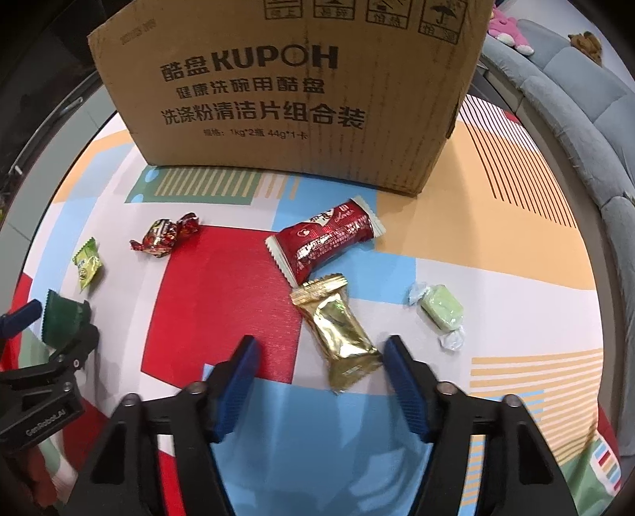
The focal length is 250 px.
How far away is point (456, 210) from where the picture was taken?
158mm

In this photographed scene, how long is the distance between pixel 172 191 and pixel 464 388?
248 mm

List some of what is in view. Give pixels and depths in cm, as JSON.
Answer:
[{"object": "foil candy", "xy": [164, 235], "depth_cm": 13.3}, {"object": "gold packet", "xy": [338, 329], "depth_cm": 11.3}, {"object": "cardboard box", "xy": [293, 90], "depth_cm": 10.4}, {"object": "red bar", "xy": [326, 237], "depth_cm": 12.8}, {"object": "pale green sweet", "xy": [441, 307], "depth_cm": 11.9}]

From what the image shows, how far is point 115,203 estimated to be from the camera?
6.75 inches

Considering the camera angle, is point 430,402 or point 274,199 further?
point 274,199

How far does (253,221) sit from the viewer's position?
154 mm

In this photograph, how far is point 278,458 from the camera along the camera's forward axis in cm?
9.4

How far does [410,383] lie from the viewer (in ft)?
0.260

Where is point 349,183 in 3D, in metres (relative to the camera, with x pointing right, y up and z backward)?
(0.022, 0.052, -0.166)

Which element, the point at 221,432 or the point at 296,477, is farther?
the point at 296,477

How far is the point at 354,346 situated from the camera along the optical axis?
110 mm

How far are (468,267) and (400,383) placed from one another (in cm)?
9.3

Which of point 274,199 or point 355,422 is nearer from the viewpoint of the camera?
point 355,422

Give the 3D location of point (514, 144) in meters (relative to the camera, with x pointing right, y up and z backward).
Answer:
(0.242, 0.146, -0.208)

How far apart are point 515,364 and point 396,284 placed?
3.98 inches

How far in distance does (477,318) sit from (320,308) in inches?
3.82

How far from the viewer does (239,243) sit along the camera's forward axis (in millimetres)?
148

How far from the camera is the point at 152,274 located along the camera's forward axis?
0.140 metres
